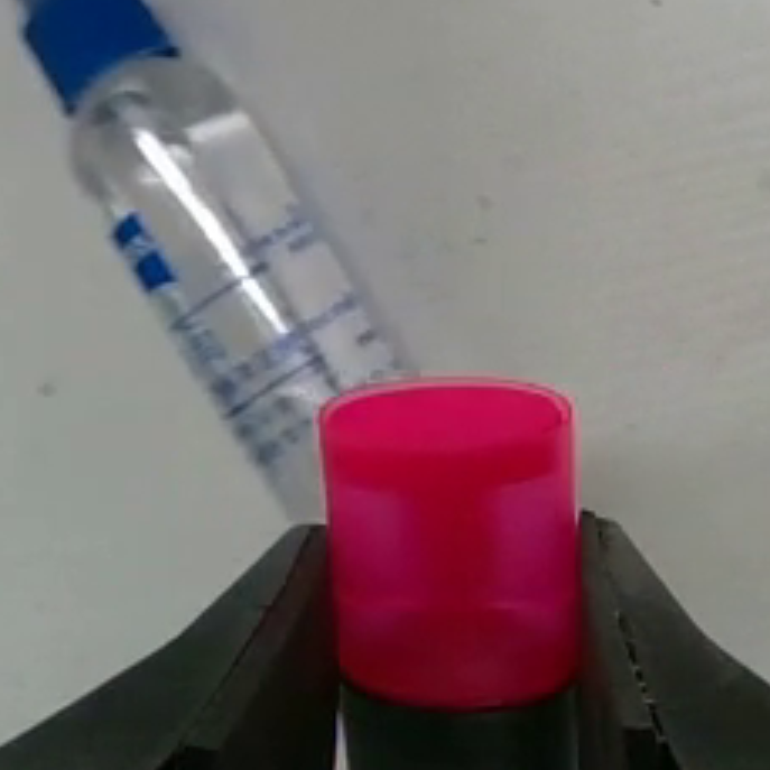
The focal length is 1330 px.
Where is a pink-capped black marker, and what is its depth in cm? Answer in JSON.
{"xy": [445, 472], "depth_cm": 13.0}
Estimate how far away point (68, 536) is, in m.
0.269
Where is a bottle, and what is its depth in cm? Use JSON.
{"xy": [220, 243], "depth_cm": 22.2}
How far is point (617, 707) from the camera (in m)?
0.092
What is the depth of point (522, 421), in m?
0.135
